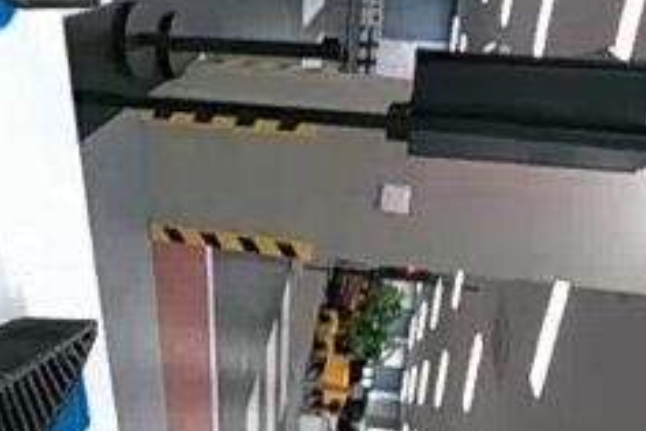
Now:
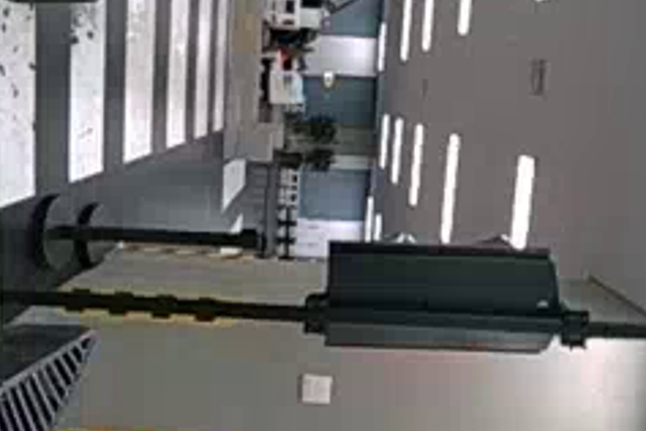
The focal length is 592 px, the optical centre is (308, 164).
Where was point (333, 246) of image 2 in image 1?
[421, 56]
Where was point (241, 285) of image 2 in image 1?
[323, 95]
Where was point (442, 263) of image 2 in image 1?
[540, 73]
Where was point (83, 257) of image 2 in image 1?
[165, 67]
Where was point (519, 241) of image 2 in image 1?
[624, 57]
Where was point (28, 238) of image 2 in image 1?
[110, 45]
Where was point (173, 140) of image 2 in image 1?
out of view
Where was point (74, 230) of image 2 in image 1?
[156, 38]
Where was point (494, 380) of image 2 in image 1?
[583, 198]
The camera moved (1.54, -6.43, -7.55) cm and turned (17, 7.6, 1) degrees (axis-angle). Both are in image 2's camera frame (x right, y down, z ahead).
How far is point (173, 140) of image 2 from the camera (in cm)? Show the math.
Same point in image 1: out of view, so can't triangulate
Depth ≈ 444.3 cm
